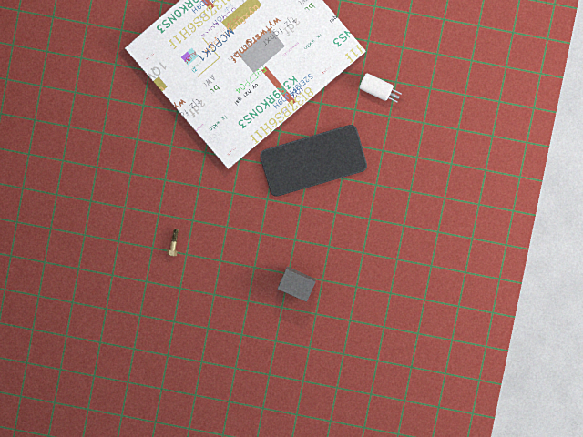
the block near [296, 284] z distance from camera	8 ft
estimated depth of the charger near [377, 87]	8 ft
